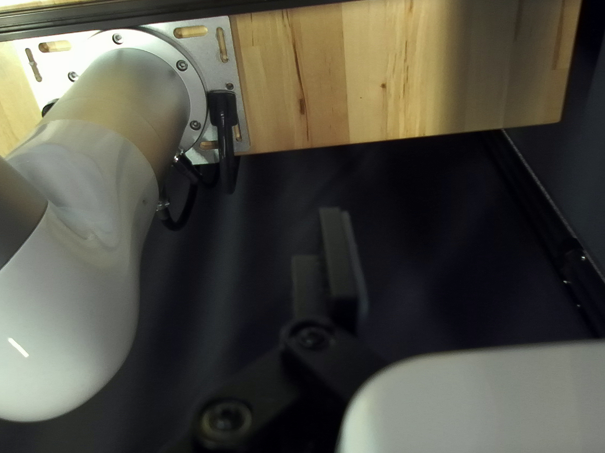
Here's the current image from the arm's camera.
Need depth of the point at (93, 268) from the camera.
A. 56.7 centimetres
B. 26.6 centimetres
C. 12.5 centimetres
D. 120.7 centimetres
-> B.
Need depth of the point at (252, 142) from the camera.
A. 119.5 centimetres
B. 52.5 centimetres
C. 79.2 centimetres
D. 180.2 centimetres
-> B.
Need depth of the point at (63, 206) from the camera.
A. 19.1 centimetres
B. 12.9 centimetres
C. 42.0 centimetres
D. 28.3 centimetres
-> D.
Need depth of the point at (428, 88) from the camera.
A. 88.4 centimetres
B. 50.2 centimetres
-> B.
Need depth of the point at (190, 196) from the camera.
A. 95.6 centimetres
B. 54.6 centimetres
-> B.
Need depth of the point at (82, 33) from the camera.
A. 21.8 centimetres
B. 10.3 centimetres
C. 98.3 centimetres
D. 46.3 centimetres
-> D.
